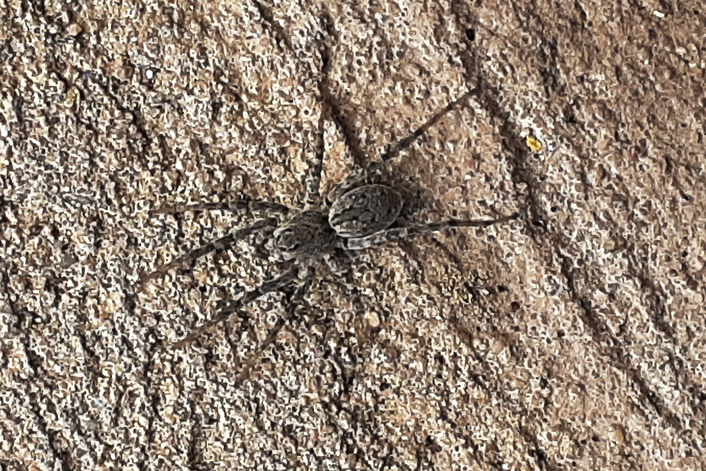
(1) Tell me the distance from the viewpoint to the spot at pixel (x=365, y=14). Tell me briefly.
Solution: Maybe 9.3 cm.
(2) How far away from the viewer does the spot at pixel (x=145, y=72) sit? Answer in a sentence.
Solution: The spot at pixel (x=145, y=72) sits about 9.4 cm away.
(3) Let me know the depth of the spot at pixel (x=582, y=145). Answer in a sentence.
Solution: I'd estimate 9.2 cm.
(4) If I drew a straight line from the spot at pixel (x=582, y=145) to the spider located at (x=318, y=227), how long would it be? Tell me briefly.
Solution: Close to 2.8 cm.
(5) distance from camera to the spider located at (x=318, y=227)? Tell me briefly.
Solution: Roughly 9.3 cm.
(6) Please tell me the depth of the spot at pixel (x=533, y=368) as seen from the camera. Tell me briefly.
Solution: Depth: 9.3 cm.
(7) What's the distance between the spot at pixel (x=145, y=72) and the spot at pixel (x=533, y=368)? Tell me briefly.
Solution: Close to 4.9 cm.
